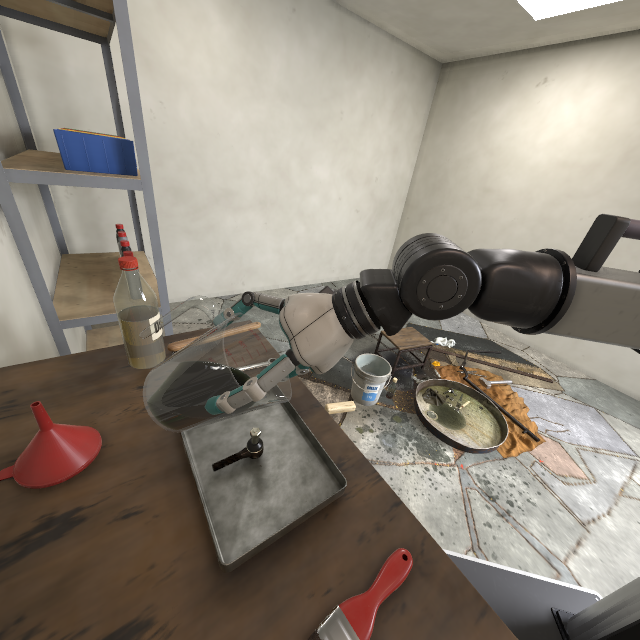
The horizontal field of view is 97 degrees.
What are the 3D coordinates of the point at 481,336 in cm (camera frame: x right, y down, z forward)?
(175.1, 17.9, 302.3)

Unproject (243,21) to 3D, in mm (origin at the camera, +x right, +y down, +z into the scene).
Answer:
(-563, -2195, 2051)

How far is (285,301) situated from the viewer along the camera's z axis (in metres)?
0.314

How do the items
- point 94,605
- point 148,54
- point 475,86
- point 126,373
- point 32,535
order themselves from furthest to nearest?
point 475,86 > point 148,54 > point 126,373 > point 32,535 > point 94,605

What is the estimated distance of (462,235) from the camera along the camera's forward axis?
3341 millimetres

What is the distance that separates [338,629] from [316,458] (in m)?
0.235

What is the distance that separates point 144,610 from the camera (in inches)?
13.49

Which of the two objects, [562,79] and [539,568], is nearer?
[539,568]

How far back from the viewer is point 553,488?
1552 mm

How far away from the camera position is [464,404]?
200.8 centimetres

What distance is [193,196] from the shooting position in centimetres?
240.3

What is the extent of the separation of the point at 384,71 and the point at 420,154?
1.061 m

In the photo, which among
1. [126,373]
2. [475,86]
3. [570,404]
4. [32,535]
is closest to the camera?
[32,535]

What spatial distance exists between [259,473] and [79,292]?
144.8 centimetres

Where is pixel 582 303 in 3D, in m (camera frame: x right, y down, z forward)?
(0.228, -0.014, 0.242)

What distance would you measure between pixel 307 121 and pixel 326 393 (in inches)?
98.34

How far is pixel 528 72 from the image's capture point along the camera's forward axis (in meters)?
2.587

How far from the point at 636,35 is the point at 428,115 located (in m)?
1.735

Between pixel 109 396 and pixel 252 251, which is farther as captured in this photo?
pixel 252 251

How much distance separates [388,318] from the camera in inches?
10.64

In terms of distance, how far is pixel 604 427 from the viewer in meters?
2.042

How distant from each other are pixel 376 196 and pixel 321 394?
8.991 ft

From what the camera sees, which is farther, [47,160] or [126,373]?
[47,160]
